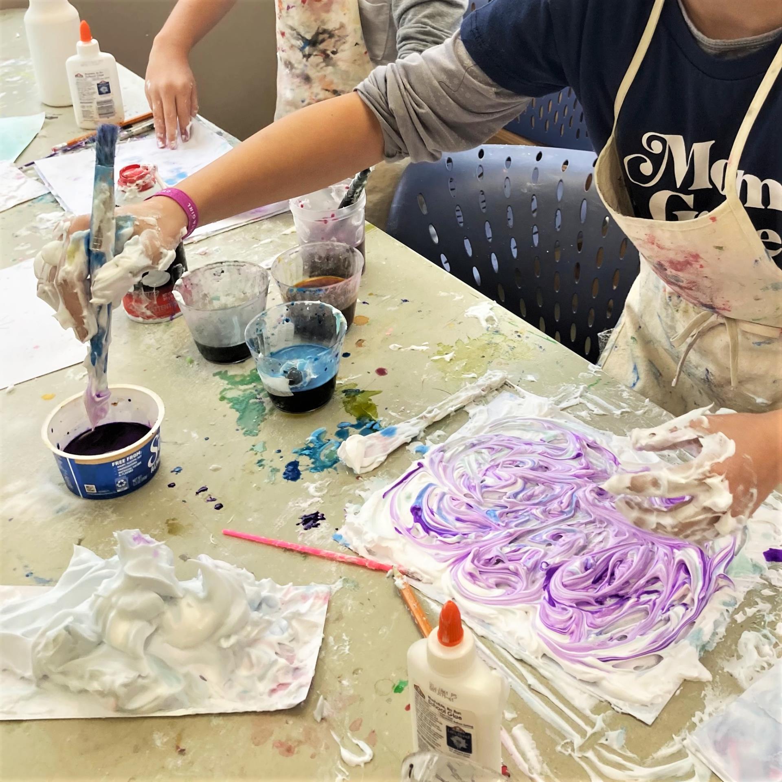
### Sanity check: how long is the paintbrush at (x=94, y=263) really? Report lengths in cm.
24.3

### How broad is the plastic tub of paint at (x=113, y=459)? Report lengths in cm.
9.8

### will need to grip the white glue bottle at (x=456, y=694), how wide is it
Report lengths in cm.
5.8

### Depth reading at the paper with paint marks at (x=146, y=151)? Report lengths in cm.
145.9

